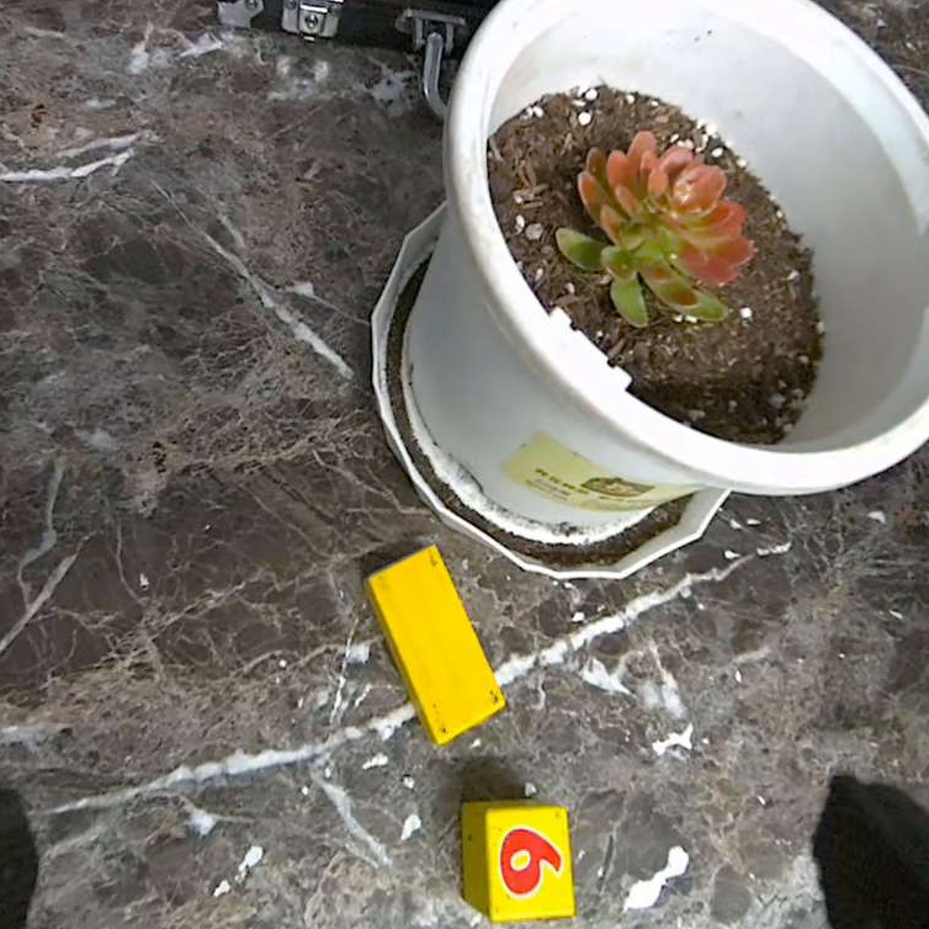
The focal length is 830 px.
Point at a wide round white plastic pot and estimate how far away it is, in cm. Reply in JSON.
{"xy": [659, 21], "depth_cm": 27.8}
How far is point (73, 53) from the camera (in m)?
0.366
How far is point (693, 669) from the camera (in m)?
0.330
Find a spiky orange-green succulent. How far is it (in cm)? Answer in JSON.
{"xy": [677, 247], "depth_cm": 26.3}
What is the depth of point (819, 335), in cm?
29.1
